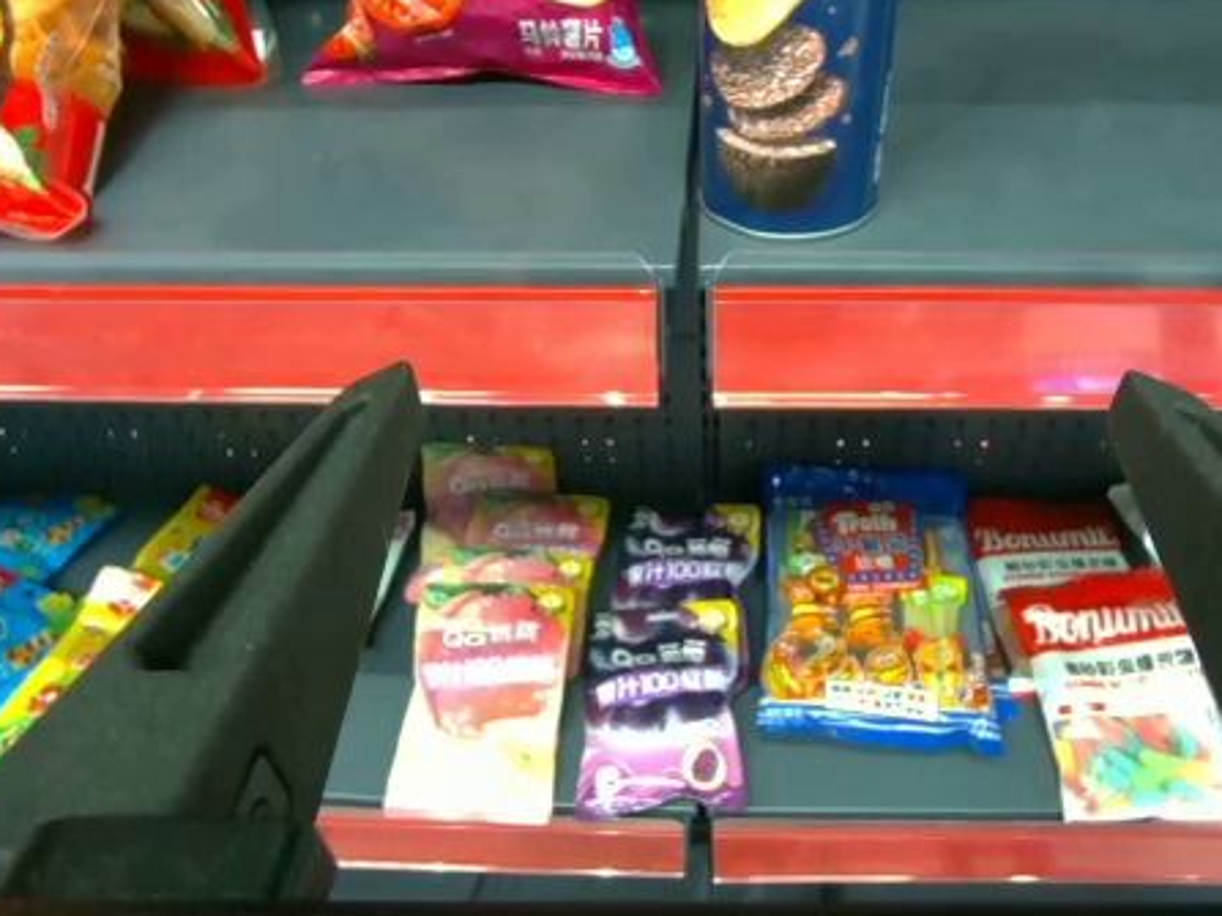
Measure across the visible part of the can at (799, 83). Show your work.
Actual size ≈ 6.1 cm
Edges: (700, 80), (885, 86)
Size in pixels = √((885 − 700)² + (86 − 80)²) = 185 px
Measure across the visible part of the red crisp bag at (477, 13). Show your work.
Actual size ≈ 13.3 cm
Edges: (345, 13), (635, 13)
Size in pixels = 635 − 345 = 290 px
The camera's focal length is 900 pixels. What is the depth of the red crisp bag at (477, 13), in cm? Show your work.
Depth = focal length × actual size / size in pixels = 900 × 13.3 / 290 = 41.3 cm
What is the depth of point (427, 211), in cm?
33.6
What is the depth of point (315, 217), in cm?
33.4
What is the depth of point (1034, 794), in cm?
58.7
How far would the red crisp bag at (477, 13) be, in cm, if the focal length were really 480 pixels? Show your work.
Depth = focal length × actual size / size in pixels = 480 × 13.3 / 290 = 22.0 cm
